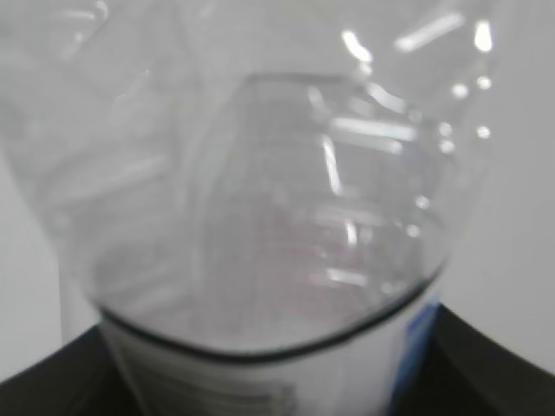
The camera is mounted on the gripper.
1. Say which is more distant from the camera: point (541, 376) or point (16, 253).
point (16, 253)
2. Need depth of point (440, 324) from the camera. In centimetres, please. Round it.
9 cm
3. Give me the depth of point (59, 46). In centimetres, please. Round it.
30 cm
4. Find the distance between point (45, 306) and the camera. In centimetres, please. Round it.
33 cm
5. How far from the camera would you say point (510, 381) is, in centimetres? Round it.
7 cm
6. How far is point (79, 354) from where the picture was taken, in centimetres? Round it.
8 cm
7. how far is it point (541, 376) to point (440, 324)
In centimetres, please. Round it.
2 cm
